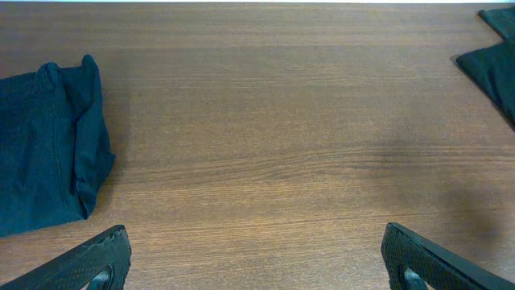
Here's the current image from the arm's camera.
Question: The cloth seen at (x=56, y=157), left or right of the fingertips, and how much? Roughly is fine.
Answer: left by 25 centimetres

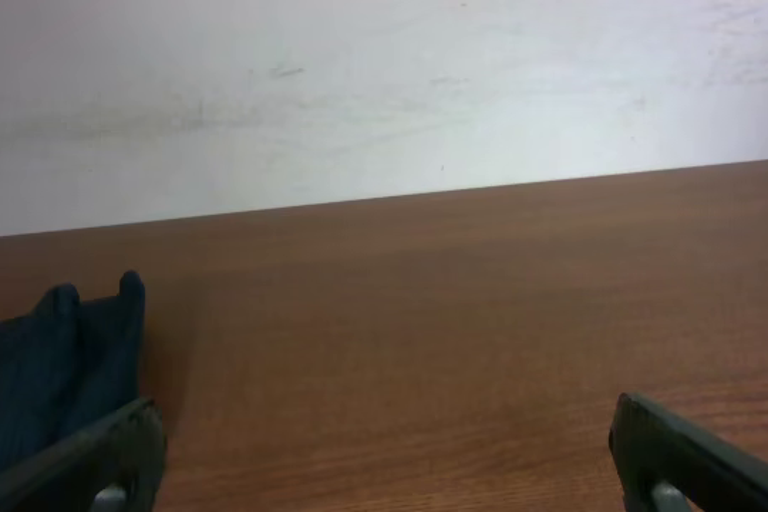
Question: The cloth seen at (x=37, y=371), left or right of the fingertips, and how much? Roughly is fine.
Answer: left by 24 centimetres

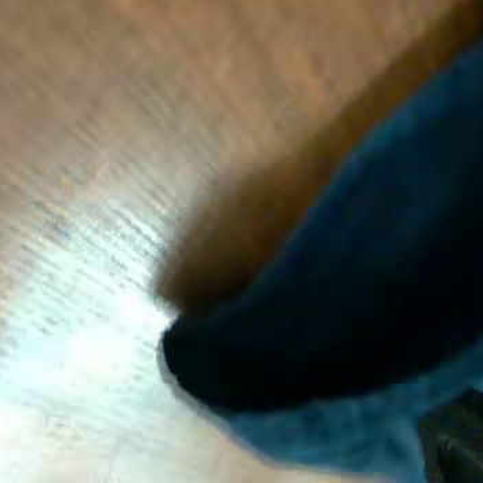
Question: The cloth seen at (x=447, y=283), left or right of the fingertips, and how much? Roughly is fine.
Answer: right by 5 centimetres

